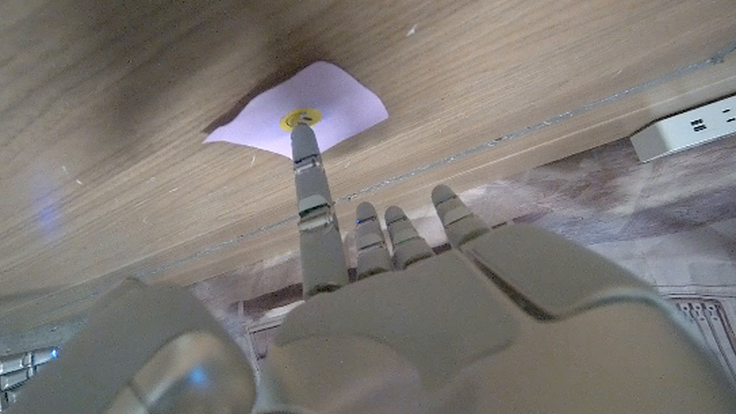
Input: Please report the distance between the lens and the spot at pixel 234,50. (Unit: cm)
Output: Estimated at 11.0 centimetres.
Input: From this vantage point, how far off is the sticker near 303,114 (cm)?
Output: Depth: 16.1 centimetres.
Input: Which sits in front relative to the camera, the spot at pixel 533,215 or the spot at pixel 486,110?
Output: The spot at pixel 486,110 is closer to the camera.
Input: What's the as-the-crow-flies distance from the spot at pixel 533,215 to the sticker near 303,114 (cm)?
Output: About 51.4 centimetres, straight-line.
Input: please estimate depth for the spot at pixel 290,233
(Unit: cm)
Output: Somewhere near 48.5 centimetres.
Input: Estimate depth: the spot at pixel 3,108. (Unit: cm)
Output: The camera is 10.0 centimetres from the spot at pixel 3,108.
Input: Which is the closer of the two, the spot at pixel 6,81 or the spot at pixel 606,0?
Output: Should be the spot at pixel 6,81.
